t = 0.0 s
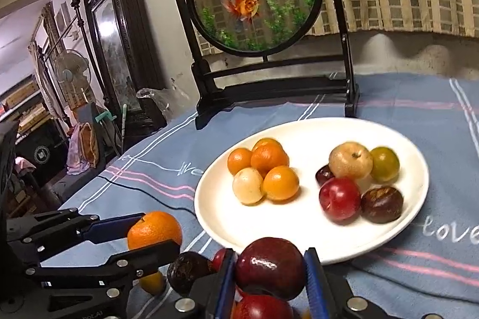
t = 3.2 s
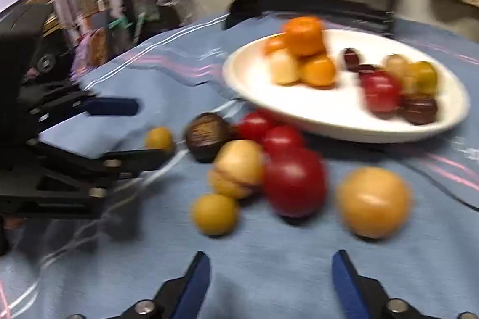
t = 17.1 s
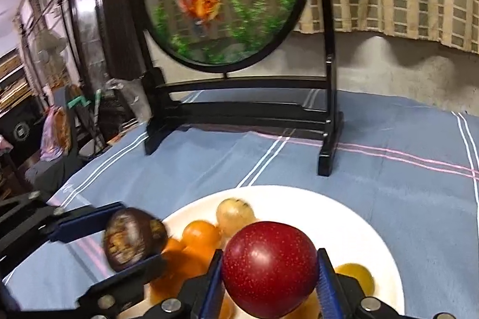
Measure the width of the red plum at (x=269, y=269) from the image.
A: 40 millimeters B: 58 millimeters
A: 40 millimeters
